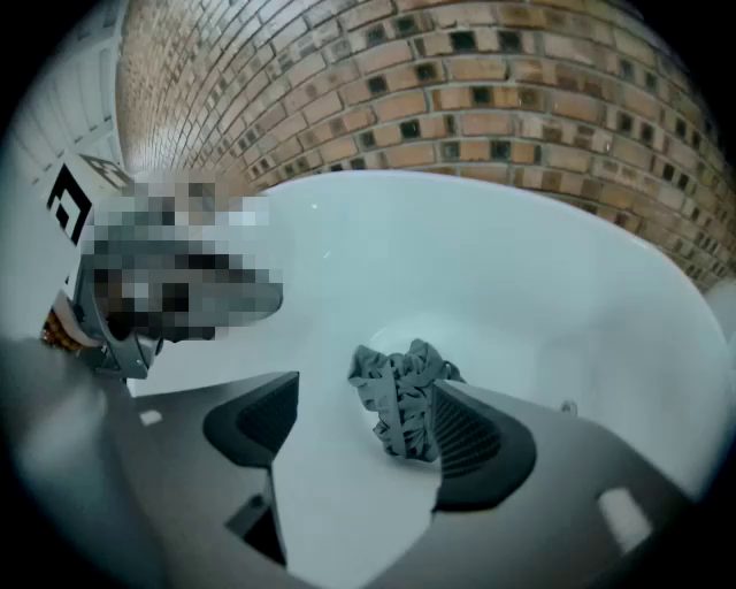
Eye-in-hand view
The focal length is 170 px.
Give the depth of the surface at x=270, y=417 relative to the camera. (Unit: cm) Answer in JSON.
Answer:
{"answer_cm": 5.8}
